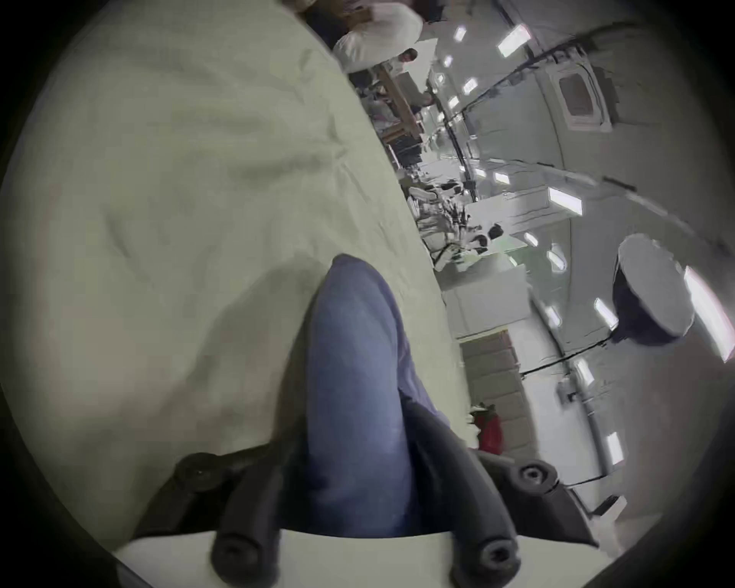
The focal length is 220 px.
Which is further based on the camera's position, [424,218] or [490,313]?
[424,218]

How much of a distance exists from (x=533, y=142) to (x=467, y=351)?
7.284 metres

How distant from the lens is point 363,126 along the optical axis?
21.01 inches

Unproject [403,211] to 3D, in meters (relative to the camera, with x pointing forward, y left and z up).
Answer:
(0.728, -0.126, 0.296)

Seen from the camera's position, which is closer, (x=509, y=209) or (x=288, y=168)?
(x=288, y=168)

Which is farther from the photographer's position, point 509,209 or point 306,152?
point 509,209

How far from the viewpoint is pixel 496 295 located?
313.8 centimetres

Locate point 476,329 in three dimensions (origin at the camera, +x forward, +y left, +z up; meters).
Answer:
(3.465, -1.890, -0.610)

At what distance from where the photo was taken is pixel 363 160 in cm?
36.6

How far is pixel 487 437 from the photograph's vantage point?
0.775 metres

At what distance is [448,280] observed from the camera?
140.20 inches

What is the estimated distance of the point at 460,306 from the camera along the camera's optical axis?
337.3cm

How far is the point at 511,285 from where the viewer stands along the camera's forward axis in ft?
9.827

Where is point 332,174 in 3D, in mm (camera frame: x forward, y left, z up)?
(215, 39, 133)

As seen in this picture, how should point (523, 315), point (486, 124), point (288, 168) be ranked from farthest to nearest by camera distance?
1. point (486, 124)
2. point (523, 315)
3. point (288, 168)

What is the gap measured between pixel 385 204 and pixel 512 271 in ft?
10.890

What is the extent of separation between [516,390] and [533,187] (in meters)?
7.022

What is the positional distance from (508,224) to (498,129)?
3.768m

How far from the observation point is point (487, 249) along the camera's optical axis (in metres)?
2.789

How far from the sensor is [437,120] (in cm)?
570.5

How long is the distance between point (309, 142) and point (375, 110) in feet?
8.511

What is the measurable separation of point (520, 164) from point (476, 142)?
1.749 m

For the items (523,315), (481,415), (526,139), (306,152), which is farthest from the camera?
(526,139)
